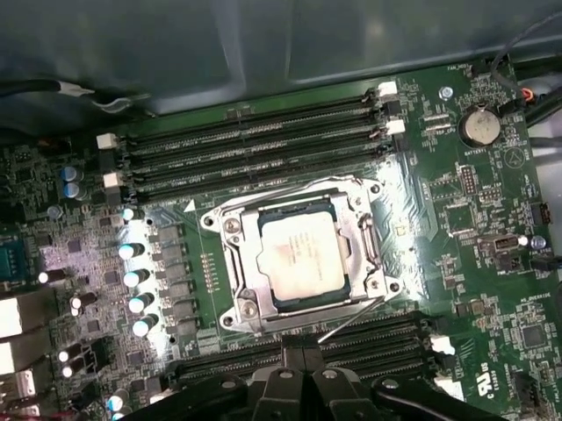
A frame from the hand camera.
[INFO] the spot at 534,380 depth value: 19.1 cm.
[INFO] estimated 3D distance, the spot at 29,362 to the spot at 75,154: 10.9 cm.
[INFO] d(the spot at 534,380, the spot at 21,403): 27.0 cm.
[INFO] closest to lens, the spot at 491,169 or the spot at 29,362: The spot at 29,362.
[INFO] distance camera to the spot at 21,403: 17.1 cm.
[INFO] the spot at 425,90 distance from lens: 19.9 cm.
[INFO] the spot at 75,154 z-depth: 19.1 cm.
[INFO] the spot at 25,66 ↔ the spot at 425,90 distance: 19.3 cm.
